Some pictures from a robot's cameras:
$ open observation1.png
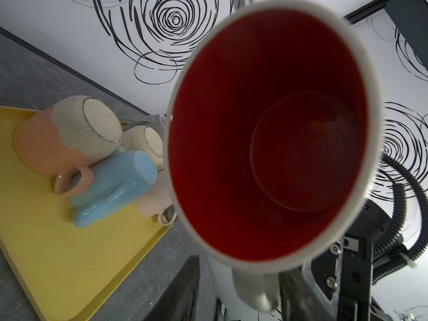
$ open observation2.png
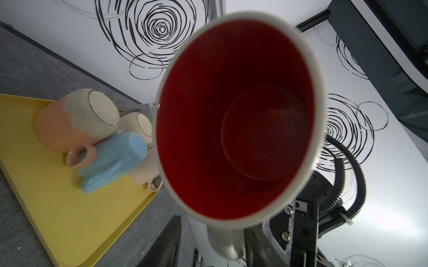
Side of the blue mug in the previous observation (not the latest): left.
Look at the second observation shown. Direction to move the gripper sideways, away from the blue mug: right.
